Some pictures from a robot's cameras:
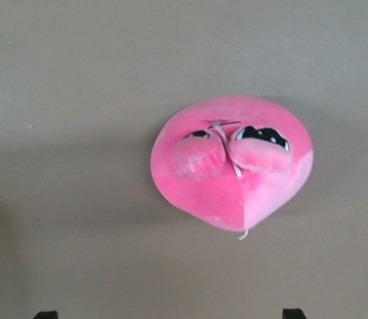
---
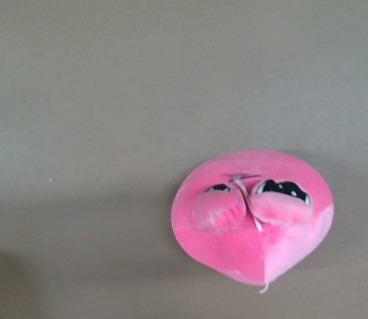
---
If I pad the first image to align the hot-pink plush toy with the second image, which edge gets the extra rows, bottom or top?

top

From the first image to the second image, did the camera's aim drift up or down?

up

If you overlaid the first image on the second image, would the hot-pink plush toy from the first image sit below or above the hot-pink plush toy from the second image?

above

